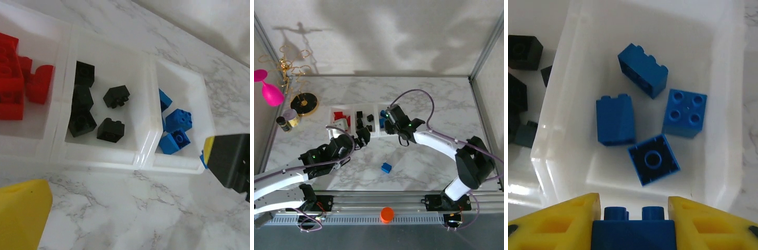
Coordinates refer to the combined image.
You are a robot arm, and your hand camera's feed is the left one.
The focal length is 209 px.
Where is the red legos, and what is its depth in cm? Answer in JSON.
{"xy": [5, 74], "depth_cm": 22.2}
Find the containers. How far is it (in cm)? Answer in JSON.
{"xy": [99, 158], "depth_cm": 26.3}
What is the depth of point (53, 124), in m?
0.222
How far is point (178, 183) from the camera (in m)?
0.362
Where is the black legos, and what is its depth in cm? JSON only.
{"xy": [84, 106], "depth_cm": 29.4}
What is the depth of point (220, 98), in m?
0.549
